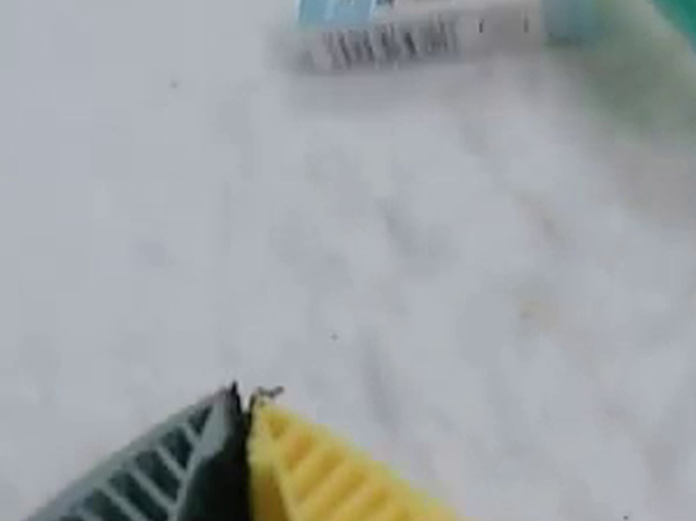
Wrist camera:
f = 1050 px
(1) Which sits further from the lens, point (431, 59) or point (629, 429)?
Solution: Point (431, 59) is farther.
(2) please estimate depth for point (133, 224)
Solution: About 9.0 inches from the camera.
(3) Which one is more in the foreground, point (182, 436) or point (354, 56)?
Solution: I'd say point (182, 436).
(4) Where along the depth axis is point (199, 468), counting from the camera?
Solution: Looks like 4.6 inches.
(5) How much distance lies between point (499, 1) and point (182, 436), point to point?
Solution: I get 4.7 inches.
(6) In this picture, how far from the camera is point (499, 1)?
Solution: Its depth is about 8.1 inches.
